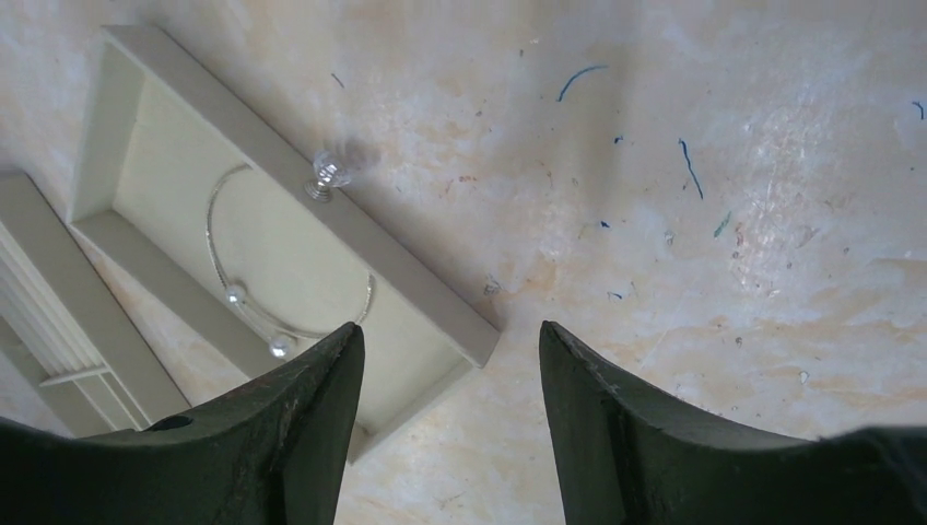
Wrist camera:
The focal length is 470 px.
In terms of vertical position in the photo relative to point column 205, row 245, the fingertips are further down.
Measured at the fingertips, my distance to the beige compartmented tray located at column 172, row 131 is 0.21m.
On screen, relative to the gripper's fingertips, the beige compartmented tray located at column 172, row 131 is higher.
